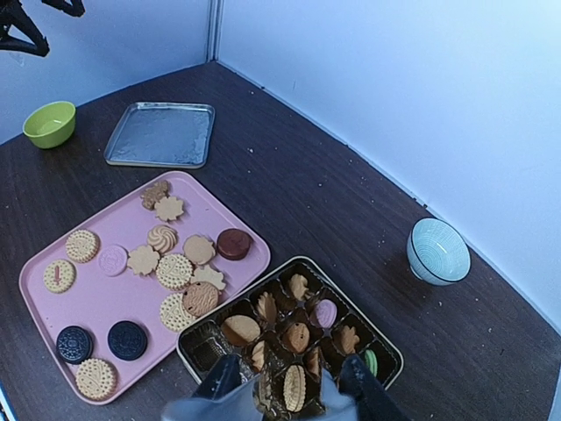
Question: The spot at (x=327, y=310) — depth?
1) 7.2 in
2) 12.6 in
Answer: 2

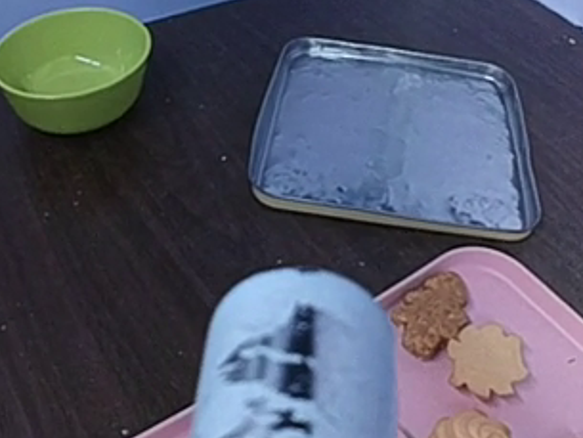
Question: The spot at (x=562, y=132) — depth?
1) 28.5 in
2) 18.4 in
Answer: 2

